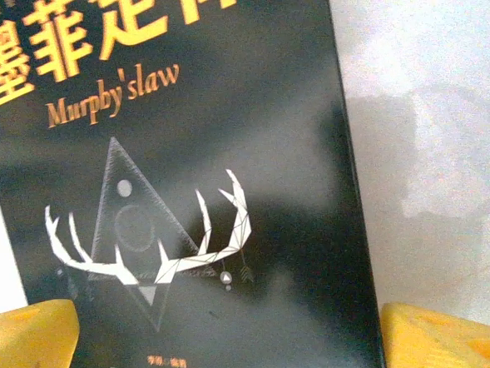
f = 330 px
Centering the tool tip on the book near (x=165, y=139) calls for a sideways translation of 2.0 centimeters left.
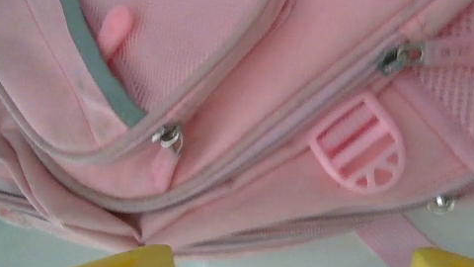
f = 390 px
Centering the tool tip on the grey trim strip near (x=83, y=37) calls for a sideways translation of 9.9 centimeters left.
